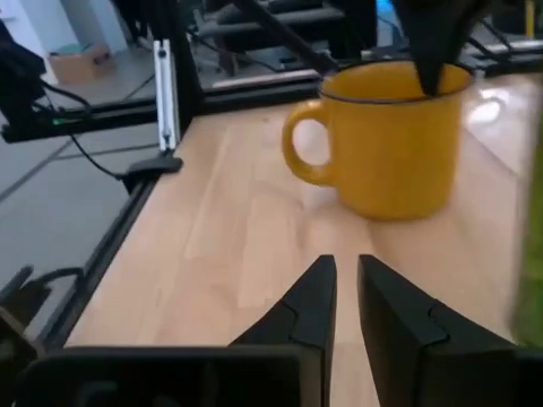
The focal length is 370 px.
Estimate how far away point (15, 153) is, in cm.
246.2
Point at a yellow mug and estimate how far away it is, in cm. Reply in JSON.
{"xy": [393, 126], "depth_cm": 23.6}
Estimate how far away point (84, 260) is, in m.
0.280
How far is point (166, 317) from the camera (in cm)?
22.4
